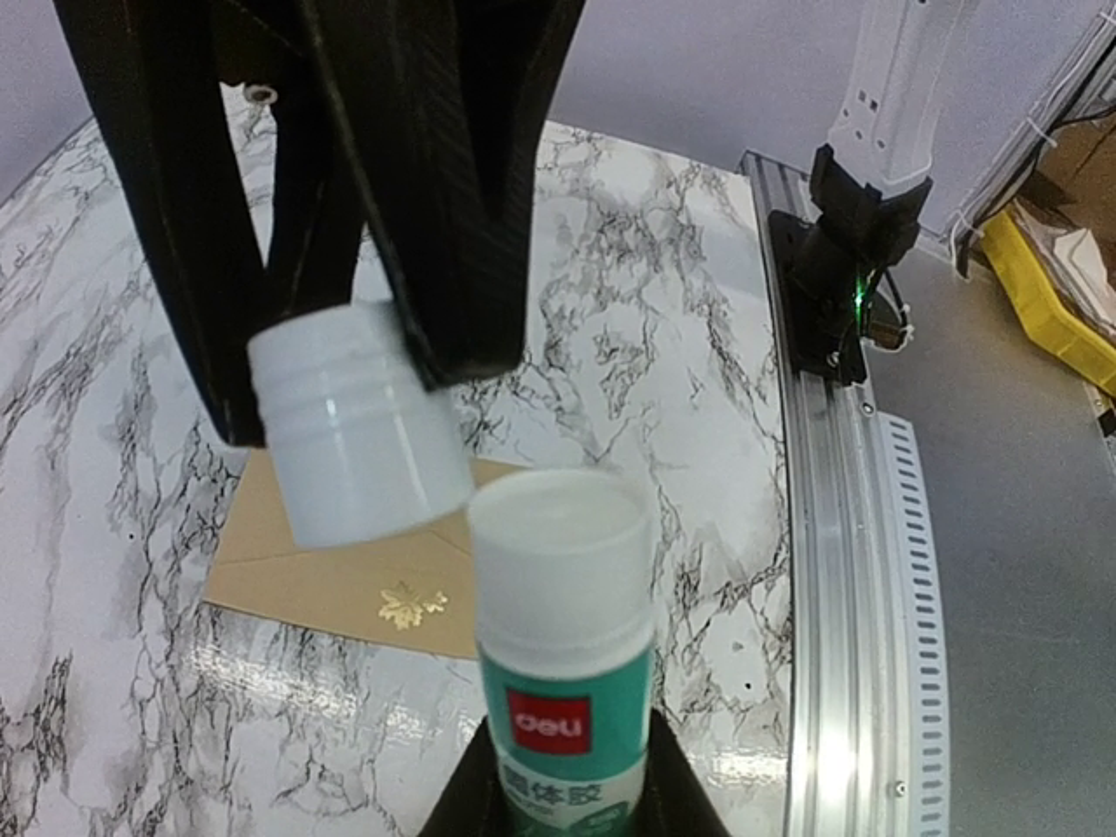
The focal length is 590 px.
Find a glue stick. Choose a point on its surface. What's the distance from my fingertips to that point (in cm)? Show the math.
Where the fingertips would meet: at (574, 736), depth ≈ 9.3 cm
Glue stick: at (567, 630), depth ≈ 4.9 cm
Forward = object depth - fingertip depth = 4.9 - 9.3 = -4.4 cm
Right of the fingertips ≈ -0.1 cm
Down from the fingertips ≈ -3.6 cm
Straight-line distance = √(forward² + right² + down²) = √((-4.4)² + (-0.1)² + (-3.6)²) = 5.7 cm
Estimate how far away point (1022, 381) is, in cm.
50.4
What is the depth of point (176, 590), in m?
0.247
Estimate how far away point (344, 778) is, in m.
0.224
